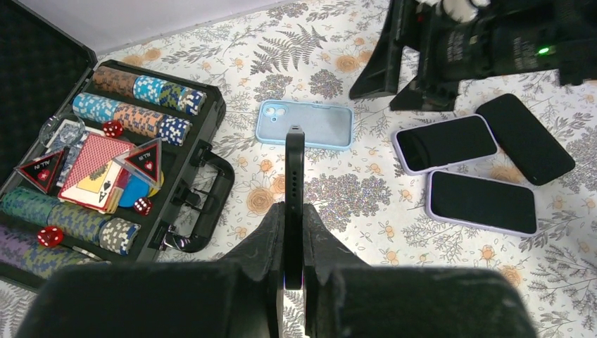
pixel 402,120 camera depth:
490 mm
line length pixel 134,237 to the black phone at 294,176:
325 mm
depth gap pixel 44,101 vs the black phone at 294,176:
311 mm
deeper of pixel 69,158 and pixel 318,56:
pixel 318,56
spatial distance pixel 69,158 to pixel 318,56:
416 mm
